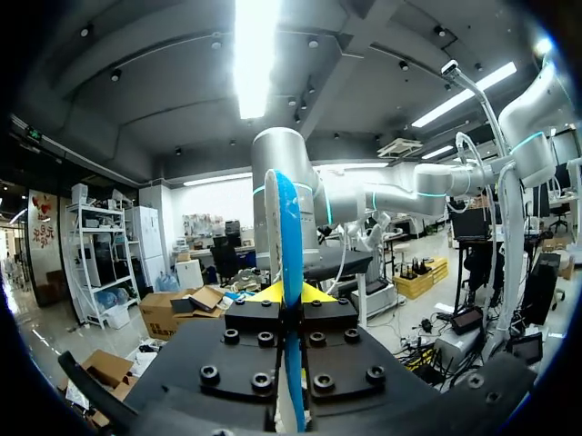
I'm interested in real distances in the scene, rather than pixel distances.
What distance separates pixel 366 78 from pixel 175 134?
4.042 meters

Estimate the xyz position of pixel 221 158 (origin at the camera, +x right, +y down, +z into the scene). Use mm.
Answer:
(-1829, -1394, 4548)

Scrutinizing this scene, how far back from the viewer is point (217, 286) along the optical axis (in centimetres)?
372.3

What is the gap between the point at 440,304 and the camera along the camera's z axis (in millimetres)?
1439

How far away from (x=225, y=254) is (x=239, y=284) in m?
2.075

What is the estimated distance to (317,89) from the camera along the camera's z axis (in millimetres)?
2541

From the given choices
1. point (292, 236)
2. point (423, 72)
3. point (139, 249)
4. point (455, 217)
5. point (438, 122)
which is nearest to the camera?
point (292, 236)

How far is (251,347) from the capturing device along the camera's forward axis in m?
0.060

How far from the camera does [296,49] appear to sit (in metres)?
1.918

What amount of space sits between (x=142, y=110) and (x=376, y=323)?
4.630 m

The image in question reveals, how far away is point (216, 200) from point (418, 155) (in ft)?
21.109

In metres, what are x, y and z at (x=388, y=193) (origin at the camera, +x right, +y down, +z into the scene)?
(0.326, -0.068, 0.595)

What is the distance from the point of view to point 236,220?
4.645 metres

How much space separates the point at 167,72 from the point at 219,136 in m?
2.287

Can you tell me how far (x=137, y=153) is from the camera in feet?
10.867

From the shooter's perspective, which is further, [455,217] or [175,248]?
[175,248]

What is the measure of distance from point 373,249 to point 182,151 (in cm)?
478.8

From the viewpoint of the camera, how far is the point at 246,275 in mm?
1622

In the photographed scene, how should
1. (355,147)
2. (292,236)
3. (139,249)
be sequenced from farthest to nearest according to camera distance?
(355,147), (139,249), (292,236)

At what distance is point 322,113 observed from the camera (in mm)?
3108

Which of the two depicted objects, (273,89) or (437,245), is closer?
(273,89)

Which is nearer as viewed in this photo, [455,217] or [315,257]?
[315,257]

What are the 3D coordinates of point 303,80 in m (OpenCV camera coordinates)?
(0.171, -2.196, 2.633)
